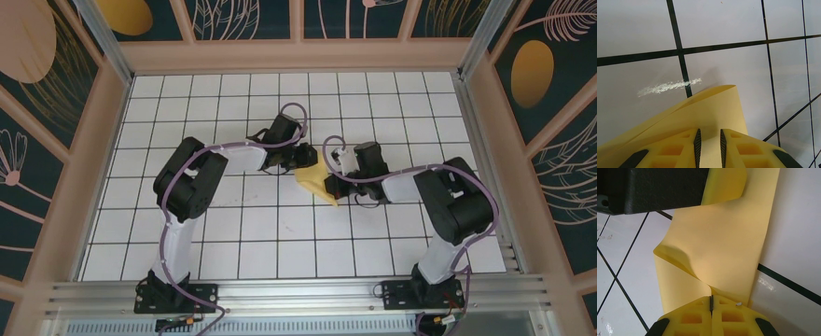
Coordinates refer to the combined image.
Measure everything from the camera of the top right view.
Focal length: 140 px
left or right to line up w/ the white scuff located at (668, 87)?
left
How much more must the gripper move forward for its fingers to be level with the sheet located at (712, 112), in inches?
0.5 in
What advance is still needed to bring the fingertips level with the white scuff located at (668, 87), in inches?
0.2 in
